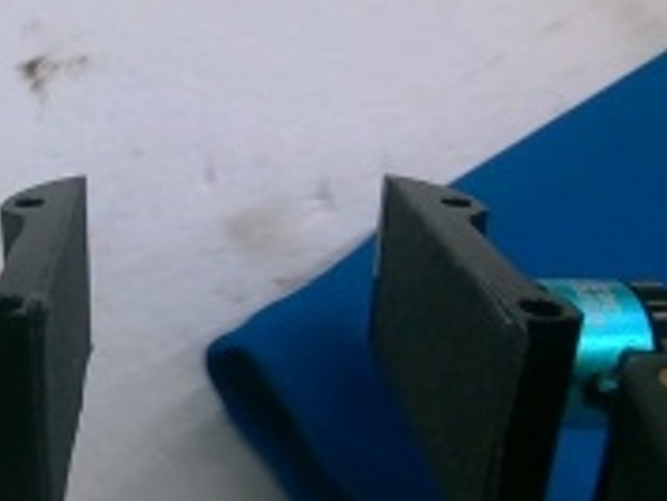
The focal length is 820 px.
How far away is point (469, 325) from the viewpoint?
8.8 centimetres

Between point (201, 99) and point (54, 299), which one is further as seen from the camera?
point (201, 99)

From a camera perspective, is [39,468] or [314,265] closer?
[39,468]

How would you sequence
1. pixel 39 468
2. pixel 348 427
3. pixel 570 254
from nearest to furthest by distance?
pixel 39 468
pixel 348 427
pixel 570 254

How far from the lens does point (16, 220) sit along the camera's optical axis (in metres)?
0.090

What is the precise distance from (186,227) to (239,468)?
0.042 meters

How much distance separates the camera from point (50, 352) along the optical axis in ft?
0.251

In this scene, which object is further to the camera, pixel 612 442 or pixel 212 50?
pixel 212 50

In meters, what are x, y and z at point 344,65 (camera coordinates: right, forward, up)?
(0.002, 0.166, 0.037)

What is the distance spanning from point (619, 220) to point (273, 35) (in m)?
0.073

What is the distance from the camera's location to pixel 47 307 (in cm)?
7.4

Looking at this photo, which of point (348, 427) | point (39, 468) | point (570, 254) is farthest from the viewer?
point (570, 254)

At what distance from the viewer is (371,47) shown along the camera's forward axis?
17.0cm

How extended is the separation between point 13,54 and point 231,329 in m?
0.069

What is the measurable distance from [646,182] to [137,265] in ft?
0.314

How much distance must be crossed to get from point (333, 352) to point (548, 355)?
53mm

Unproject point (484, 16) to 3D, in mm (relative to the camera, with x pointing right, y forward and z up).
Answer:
(31, 182, 50)

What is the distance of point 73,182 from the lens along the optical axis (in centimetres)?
10.1

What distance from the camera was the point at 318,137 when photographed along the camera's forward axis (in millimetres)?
156

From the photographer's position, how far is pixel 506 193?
0.153m

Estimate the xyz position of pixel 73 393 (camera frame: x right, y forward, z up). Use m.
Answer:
(-0.029, 0.088, -0.016)

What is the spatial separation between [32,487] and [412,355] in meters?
0.047

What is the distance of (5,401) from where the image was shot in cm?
7.3
